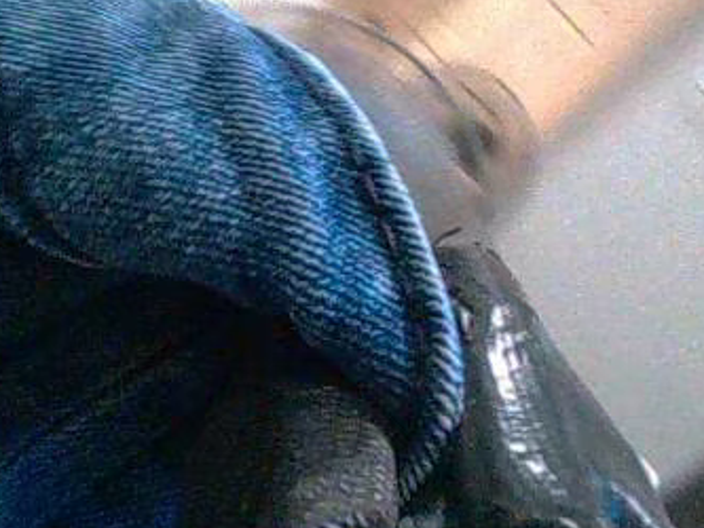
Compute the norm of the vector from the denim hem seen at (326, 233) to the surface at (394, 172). about 0.3 inches
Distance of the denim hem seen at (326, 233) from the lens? about 2.6 inches
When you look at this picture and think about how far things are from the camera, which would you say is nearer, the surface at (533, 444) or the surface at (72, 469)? the surface at (533, 444)
